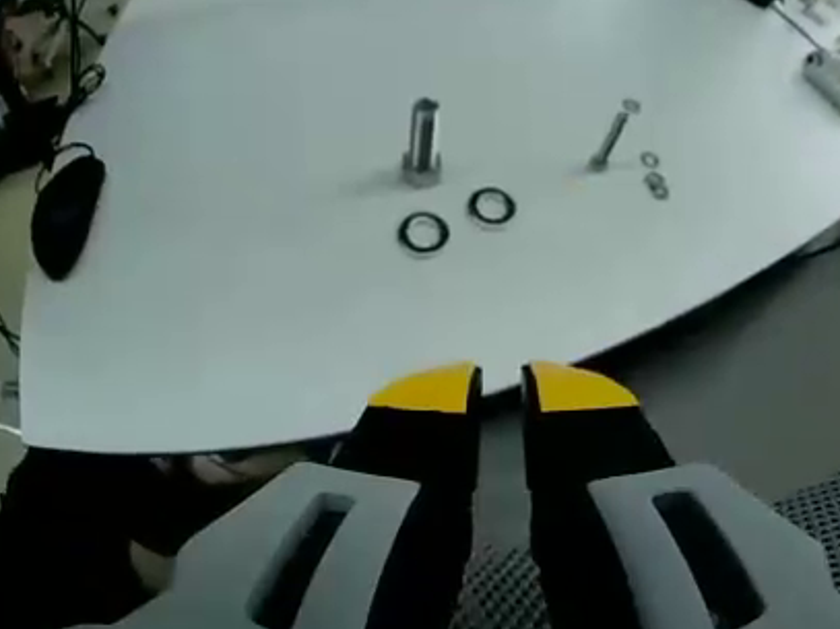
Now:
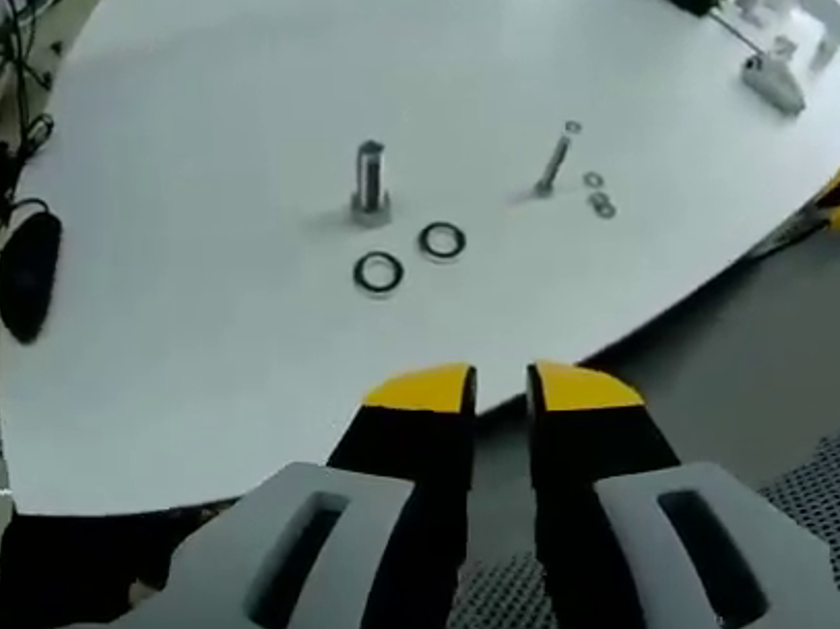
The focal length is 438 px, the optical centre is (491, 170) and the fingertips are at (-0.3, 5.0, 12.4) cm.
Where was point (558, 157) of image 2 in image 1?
[614, 134]
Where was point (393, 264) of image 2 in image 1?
[439, 225]
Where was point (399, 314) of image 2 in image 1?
[442, 277]
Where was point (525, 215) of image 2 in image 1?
[578, 188]
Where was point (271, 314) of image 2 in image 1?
[310, 269]
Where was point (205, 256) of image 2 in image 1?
[247, 209]
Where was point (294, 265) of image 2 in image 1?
[336, 222]
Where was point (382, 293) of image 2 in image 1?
[426, 254]
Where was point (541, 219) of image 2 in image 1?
[595, 194]
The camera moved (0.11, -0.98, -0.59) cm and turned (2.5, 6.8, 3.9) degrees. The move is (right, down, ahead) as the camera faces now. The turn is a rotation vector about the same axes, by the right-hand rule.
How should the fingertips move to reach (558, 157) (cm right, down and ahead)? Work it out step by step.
Match in image 1: (614, 134)
Lens distortion: too large to triangulate
Estimated depth ≈ 35.6 cm
Right of the camera = (x − centre x) × depth ÷ focal length = (558 − 491) × 35.6 ÷ 438 = 5.4 cm
Down from the camera = (y − centre y) × depth ÷ focal length = (157 − 170) × 35.6 ÷ 438 = -1.1 cm
Offset = (right, down, depth) − fingertips = (5.4, -1.1, 35.6) − (-0.3, 5.0, 12.4) = (5.7, -6.1, 23.2) cm
Between the fingers? no
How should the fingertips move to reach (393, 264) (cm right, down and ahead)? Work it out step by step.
Match in image 1: (439, 225)
Lens distortion: too large to triangulate
Estimated depth ≈ 30.4 cm
Right of the camera ≈ -7.1 cm
Down from the camera ≈ 6.7 cm
Offset = (right, down, depth) − fingertips = (-7.1, 6.7, 30.4) − (-0.3, 5.0, 12.4) = (-6.8, 1.7, 18.0) cm
Between the fingers? no
